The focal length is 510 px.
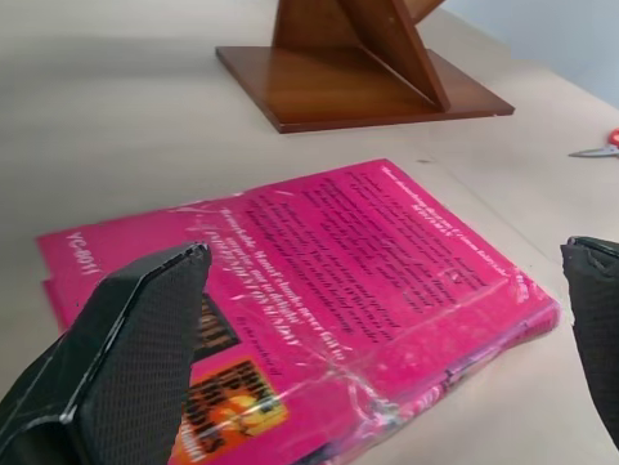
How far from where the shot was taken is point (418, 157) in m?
0.42

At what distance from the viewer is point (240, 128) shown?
39.9 centimetres

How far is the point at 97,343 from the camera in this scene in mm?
67

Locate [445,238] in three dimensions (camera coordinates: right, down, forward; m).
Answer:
(0.084, 0.004, 0.308)

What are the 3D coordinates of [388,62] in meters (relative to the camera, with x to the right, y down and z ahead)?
(0.084, -0.182, 0.530)

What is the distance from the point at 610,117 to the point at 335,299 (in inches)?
21.25

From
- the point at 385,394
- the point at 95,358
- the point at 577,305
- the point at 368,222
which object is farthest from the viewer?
the point at 368,222

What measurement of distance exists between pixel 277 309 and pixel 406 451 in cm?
8.0

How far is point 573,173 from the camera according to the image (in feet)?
1.52

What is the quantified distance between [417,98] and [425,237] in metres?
0.24

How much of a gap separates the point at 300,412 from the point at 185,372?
0.378 feet

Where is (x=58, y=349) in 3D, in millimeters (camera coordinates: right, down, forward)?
(-32, 15, 68)

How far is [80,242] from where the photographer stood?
243mm

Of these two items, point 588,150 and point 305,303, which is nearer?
point 305,303

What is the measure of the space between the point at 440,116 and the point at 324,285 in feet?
0.96

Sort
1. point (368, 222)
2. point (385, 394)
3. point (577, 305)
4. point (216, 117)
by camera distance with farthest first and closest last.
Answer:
point (216, 117), point (368, 222), point (385, 394), point (577, 305)

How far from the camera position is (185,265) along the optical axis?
0.09m

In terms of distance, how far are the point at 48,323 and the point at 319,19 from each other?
0.42 meters

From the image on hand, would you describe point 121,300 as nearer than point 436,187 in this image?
Yes

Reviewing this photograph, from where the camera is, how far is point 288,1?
0.50m

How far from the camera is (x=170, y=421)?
83mm

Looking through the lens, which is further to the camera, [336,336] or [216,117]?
[216,117]

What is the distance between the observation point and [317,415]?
0.644ft
